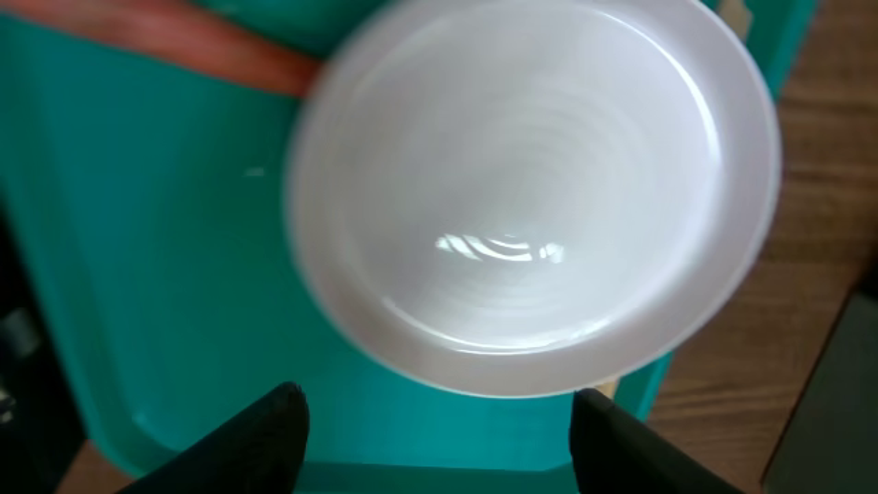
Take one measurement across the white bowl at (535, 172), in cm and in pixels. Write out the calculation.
Physical size ≈ 20.2 cm
Edges: (287, 198), (774, 198)
Apparent size = 774 - 287 = 487 px
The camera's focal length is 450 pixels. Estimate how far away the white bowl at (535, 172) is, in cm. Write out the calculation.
Depth = focal length × physical size / apparent size = 450 × 20.2 / 487 = 18.7 cm
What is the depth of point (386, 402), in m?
0.254
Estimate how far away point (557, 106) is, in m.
0.176
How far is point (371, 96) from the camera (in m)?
0.170
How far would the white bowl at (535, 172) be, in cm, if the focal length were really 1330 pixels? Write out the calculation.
Depth = focal length × physical size / apparent size = 1330 × 20.2 / 487 = 55.2 cm
